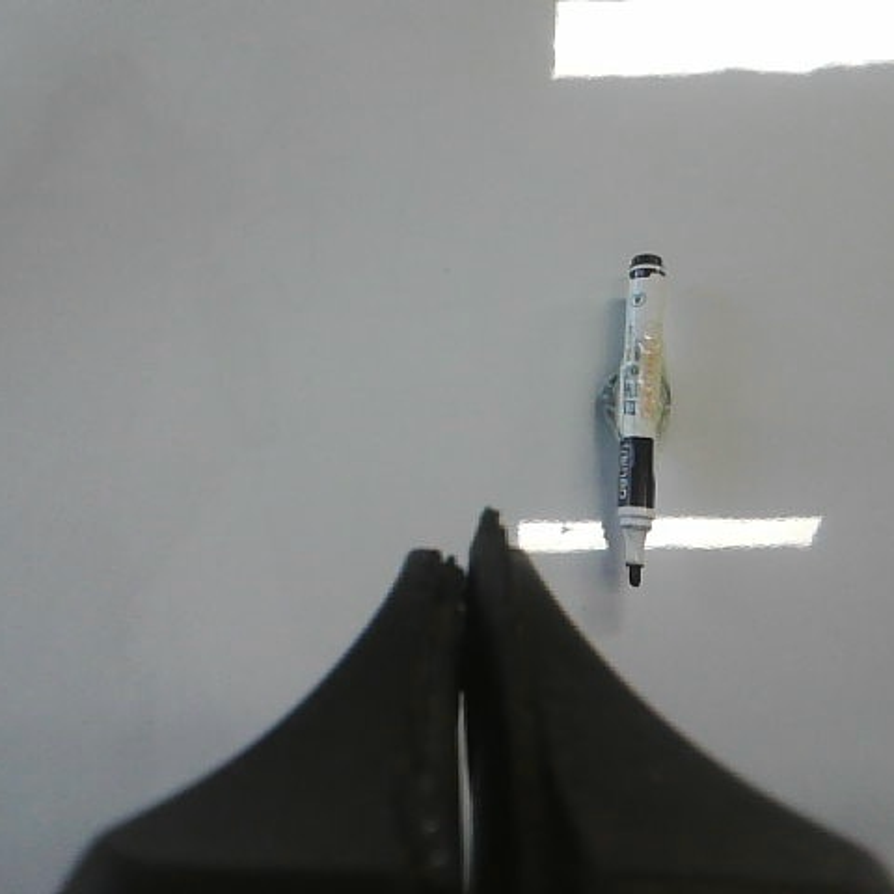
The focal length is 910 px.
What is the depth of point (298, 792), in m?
0.065
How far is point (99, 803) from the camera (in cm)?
35.0
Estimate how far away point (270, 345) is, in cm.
39.2
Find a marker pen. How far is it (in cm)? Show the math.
Location: (641, 408)
Edges: (640, 256), (640, 570)
Size in pixels = 570 − 256 = 314 px
Actual size ≈ 13.0 cm
Distance from the camera = focal length × actual size ÷ size in pixels = 910 × 13.0 ÷ 314 = 37.7 cm
